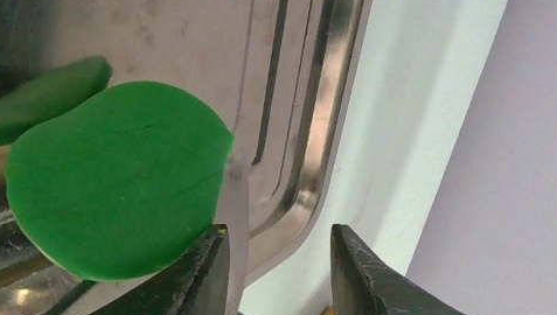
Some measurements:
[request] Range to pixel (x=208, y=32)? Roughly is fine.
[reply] I'd say 19 cm.
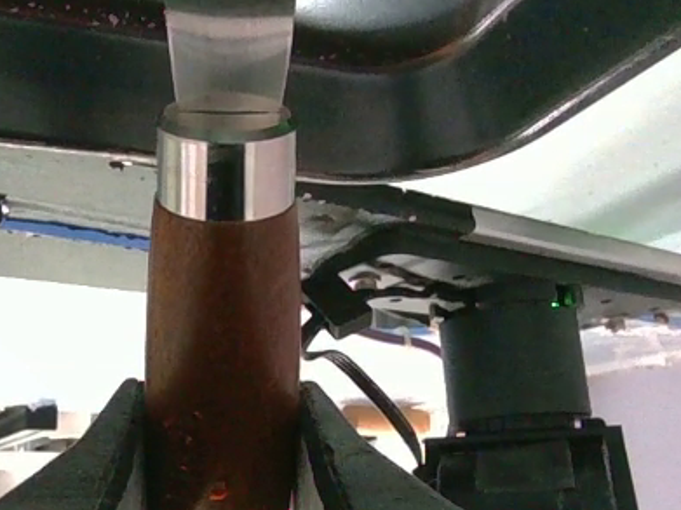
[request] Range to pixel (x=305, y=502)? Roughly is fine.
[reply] I'd say 9 cm.
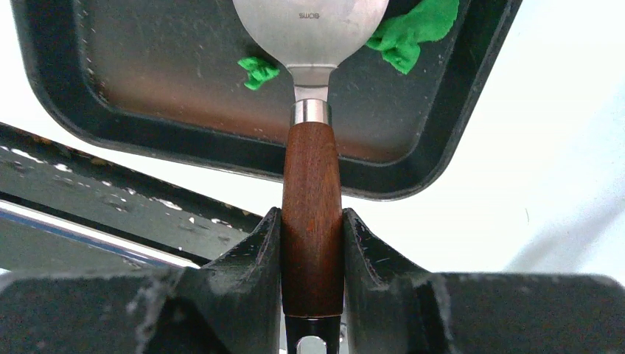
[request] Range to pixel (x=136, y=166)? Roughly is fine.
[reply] I'd say 22 cm.
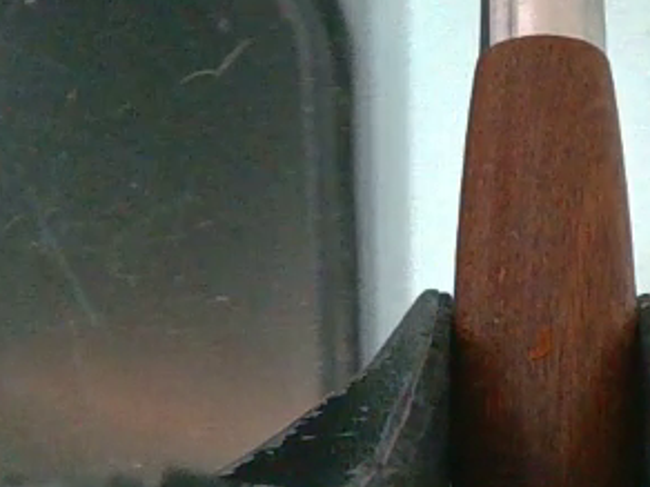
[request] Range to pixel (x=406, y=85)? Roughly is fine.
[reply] I'd say 22 cm.
